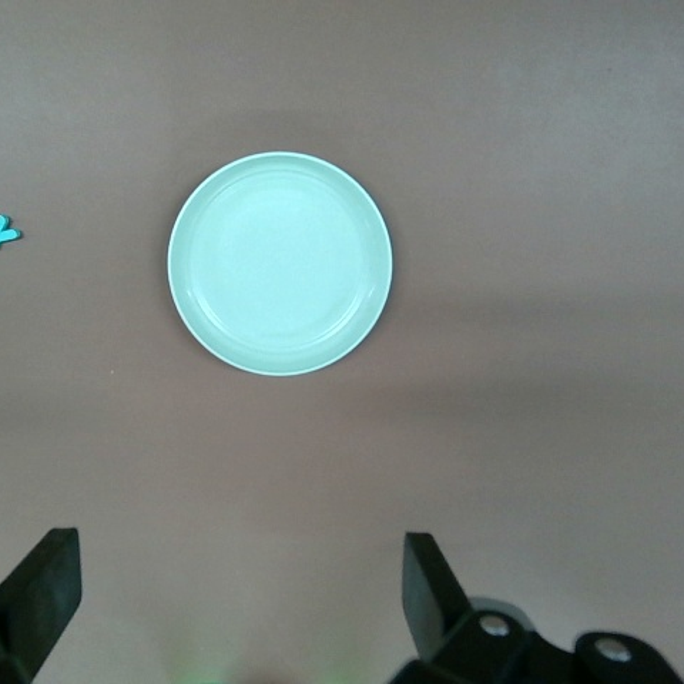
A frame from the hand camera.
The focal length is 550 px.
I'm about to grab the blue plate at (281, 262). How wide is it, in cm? 20 cm.
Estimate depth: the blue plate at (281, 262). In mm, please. 504 mm.
